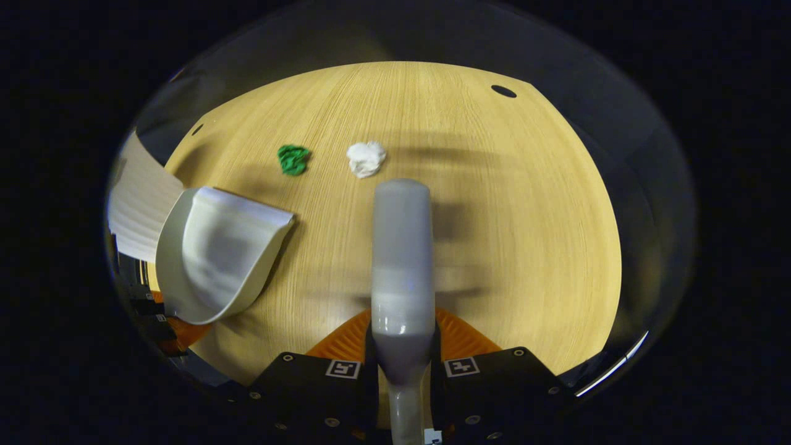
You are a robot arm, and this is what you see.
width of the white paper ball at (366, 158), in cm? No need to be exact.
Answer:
Roughly 4 centimeters.
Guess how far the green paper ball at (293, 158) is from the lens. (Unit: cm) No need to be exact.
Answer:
Roughly 18 centimeters.
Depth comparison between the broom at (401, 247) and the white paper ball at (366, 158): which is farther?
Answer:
The white paper ball.
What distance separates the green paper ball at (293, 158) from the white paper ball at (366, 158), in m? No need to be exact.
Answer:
Roughly 0.08 meters.
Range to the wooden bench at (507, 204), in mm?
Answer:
Roughly 180 millimeters.
